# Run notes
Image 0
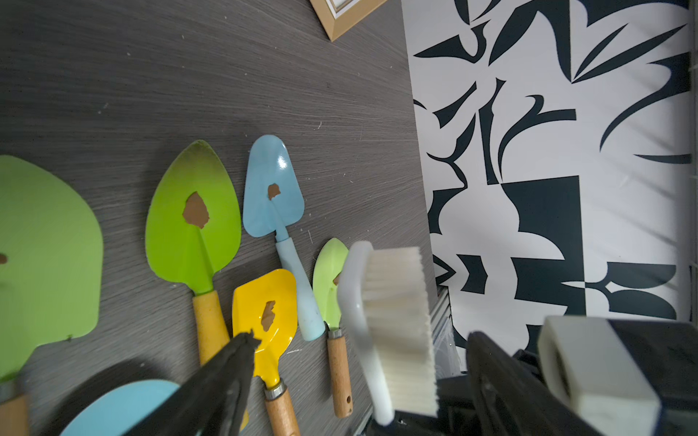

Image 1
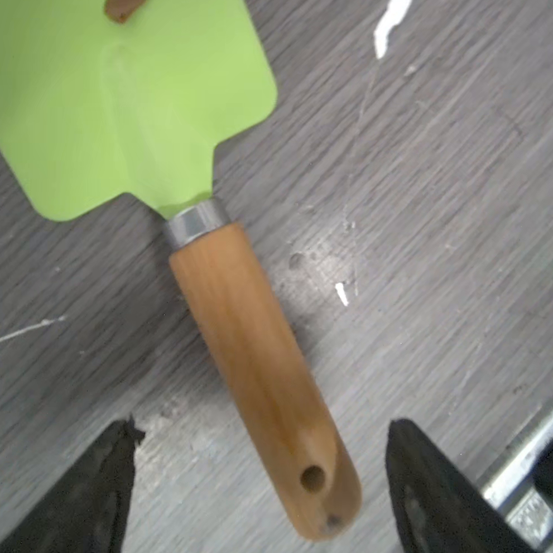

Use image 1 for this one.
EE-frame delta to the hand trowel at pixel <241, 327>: left: 3 millimetres, up: 27 millimetres and forward: 10 millimetres
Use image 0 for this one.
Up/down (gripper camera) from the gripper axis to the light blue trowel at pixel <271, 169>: up
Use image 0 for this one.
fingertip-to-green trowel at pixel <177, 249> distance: 159 millimetres
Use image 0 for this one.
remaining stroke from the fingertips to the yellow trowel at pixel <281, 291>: 118 millimetres
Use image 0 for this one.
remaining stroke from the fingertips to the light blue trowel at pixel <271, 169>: 169 millimetres
